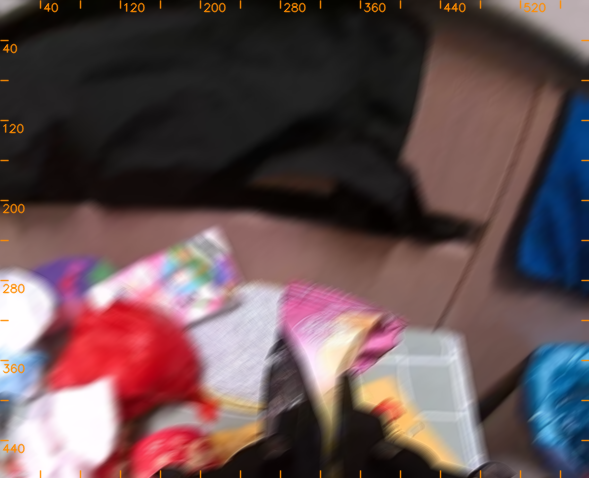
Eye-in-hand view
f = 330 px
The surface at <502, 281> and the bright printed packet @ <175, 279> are 27 centimetres apart.
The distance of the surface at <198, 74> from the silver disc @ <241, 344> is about 19 centimetres.
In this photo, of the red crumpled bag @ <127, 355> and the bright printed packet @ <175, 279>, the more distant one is the bright printed packet.
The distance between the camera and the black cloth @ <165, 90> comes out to 19 centimetres.
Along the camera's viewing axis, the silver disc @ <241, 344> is 23 centimetres out.
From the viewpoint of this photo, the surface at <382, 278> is 27 centimetres away.
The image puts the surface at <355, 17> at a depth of 17 centimetres.
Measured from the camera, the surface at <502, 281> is 26 centimetres away.
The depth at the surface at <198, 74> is 19 centimetres.
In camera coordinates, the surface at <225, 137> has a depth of 20 centimetres.
